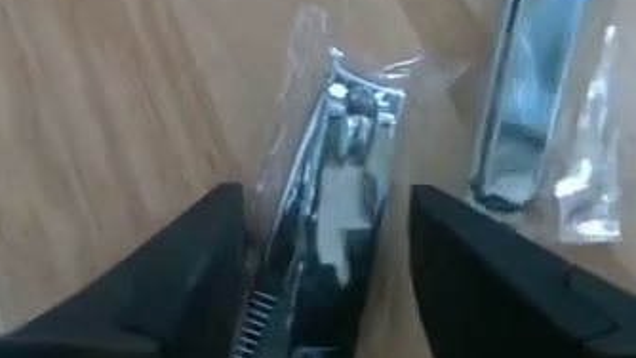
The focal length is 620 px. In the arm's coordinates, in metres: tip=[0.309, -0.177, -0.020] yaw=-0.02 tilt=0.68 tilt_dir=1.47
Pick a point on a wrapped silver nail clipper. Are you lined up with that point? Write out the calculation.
Wrapped silver nail clipper: at (330, 187)
Spot straight below the gripper: (333, 213)
Error right in the picture ≈ -0.003 m
Error up in the picture ≈ 0.001 m
Picture right, in the arm's axes = (cos(yaw), sin(yaw)) = (cos(-0.02), sin(-0.02)) = (1.000, -0.020)
Picture up, in the arm's axes = (-sin(yaw), cos(yaw)) = (0.020, 1.000)
Move = error right * picture right + error up * picture up = -0.003 * (1.000, -0.020) + 0.001 * (0.020, 1.000) = (-0.003, 0.001) m
Goal = tip + move = (0.309, -0.177) + (-0.003, 0.001) = (0.306, -0.176) m
Length of the move = sqrt((-0.003)^2 + 0.001^2) = 0.003 m
Lined up (within 0.02 m)? 0.003 < 0.02, so yes
